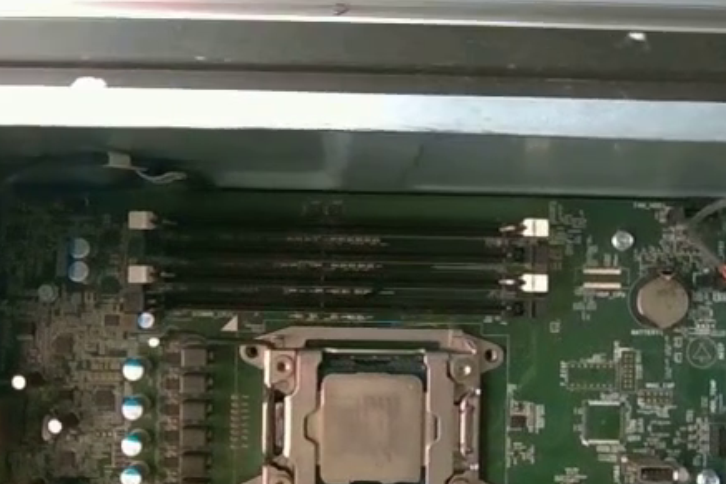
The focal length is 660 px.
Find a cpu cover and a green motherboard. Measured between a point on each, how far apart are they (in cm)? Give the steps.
Cpu cover: pixel (457, 414), depth ~ 25.4 cm
Green motherboard: pixel (608, 398), depth ~ 26.0 cm
Gap across the image ~ 6.1 cm
Depth gap = 26.0 - 25.4 = 0.6 cm
Total distance = sqrt(gap across the image**2 + depth gap**2) = sqrt(6.1**2 + 0.6**2) = 6.1 cm
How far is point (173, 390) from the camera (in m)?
0.26
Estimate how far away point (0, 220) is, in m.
0.26
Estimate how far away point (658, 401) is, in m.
0.26
